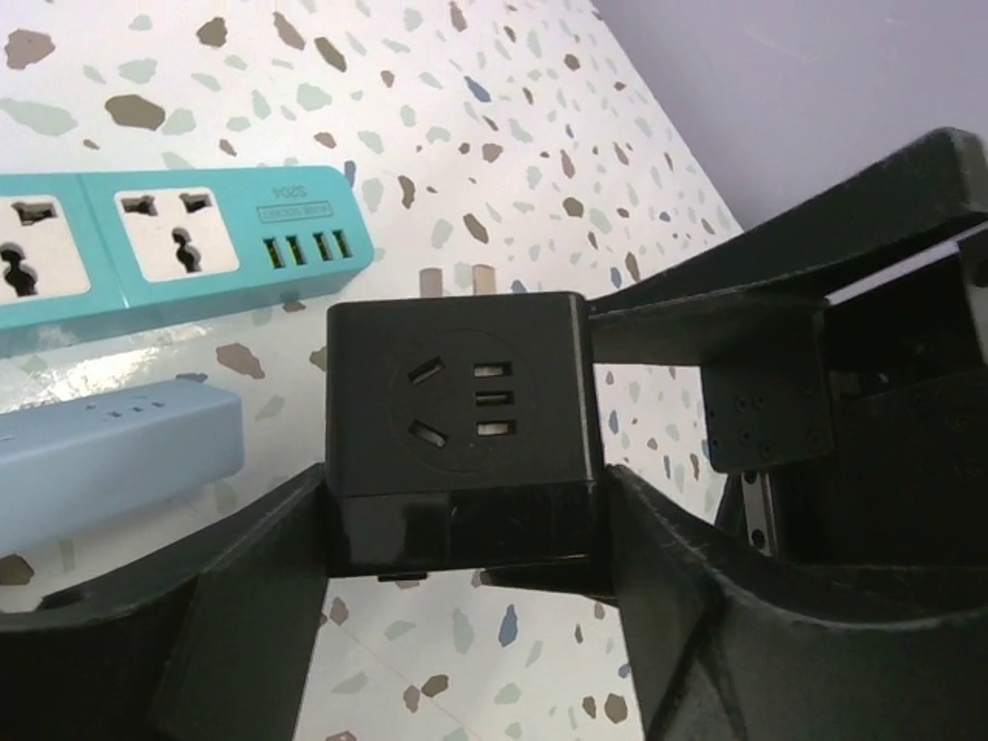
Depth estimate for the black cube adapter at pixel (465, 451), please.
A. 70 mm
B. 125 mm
B. 125 mm
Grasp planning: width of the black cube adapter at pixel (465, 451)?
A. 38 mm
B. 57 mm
B. 57 mm
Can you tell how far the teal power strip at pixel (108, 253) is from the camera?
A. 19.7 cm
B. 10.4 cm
A. 19.7 cm
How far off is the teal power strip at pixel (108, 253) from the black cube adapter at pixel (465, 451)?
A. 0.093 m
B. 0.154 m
B. 0.154 m
